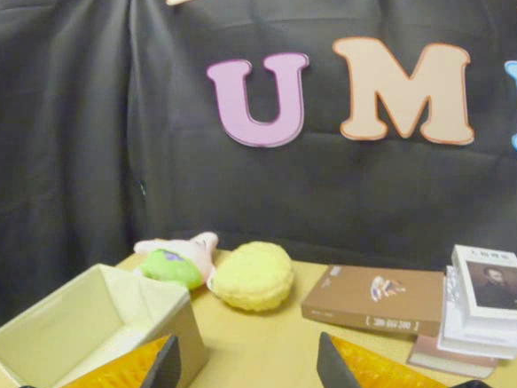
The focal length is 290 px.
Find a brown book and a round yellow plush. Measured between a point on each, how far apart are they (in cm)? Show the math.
Brown book: pixel (374, 298), depth ~ 47.2 cm
Round yellow plush: pixel (252, 281), depth ~ 51.8 cm
Difference across the image ~ 22.0 cm
Depth difference = 51.8 - 47.2 = 4.6 cm
Distance = sqrt(difference across the image**2 + depth difference**2) = sqrt(22.0**2 + 4.6**2) = 22.5 cm
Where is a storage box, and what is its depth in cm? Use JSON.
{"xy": [110, 310], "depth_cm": 46.7}
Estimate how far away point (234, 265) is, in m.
0.552
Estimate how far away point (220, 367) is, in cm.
41.2
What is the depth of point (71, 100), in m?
0.740
